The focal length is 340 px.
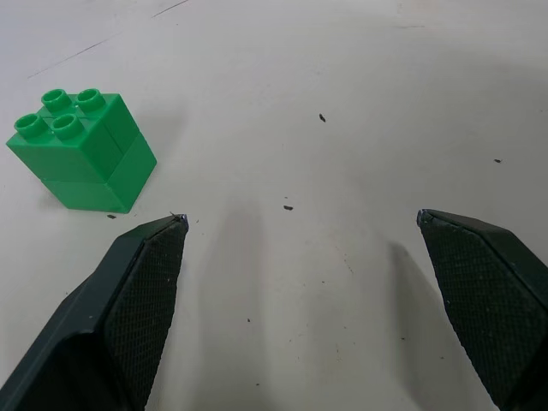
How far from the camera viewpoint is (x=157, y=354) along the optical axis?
0.077 meters

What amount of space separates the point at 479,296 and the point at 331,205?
0.069m

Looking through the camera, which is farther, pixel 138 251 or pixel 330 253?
pixel 330 253

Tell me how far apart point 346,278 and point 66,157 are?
0.110 meters

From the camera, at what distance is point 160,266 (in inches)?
3.12

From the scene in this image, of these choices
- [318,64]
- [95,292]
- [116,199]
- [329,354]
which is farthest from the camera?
[318,64]

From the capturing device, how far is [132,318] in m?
0.065

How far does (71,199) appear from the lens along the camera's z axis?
0.473 ft

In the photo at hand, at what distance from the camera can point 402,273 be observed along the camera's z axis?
0.113 meters

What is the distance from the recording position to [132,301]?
6.5 cm

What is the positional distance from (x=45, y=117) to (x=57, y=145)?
0.022 m

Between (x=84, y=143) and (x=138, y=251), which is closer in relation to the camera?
(x=138, y=251)

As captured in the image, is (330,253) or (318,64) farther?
(318,64)

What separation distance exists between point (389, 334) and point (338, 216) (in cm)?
4.7

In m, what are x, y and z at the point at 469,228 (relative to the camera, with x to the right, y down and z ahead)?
(0.045, 0.005, 0.077)

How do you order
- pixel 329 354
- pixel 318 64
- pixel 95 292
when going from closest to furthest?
pixel 95 292 → pixel 329 354 → pixel 318 64

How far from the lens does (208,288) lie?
11.6 cm

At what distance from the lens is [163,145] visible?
0.175 m

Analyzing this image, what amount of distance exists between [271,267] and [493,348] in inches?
2.75

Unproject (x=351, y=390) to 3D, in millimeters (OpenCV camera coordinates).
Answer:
(21, 51, 92)

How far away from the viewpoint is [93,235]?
5.55 inches

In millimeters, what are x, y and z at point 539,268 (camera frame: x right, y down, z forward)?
(50, 12, 63)
